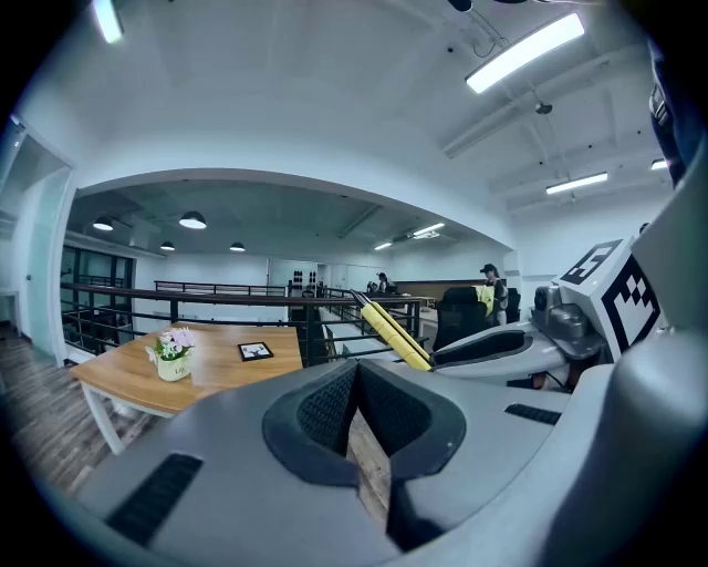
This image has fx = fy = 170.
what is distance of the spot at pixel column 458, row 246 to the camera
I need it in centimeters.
The camera is 488 centimeters from the spot at pixel column 458, row 246.

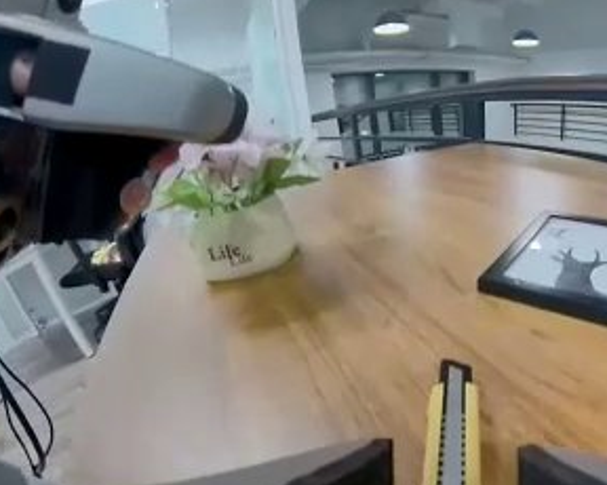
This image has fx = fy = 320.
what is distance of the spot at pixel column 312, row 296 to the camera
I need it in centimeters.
The camera is 32 centimeters from the spot at pixel column 312, row 296.

